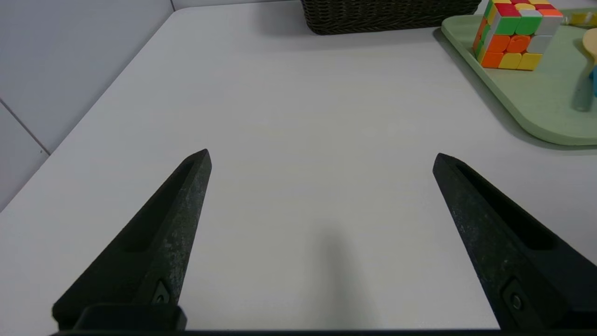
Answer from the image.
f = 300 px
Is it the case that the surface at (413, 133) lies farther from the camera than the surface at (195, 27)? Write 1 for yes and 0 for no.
0
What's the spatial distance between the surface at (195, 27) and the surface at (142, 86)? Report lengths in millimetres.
They're about 188 millimetres apart.
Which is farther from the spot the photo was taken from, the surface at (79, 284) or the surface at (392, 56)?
The surface at (392, 56) lies farther out.
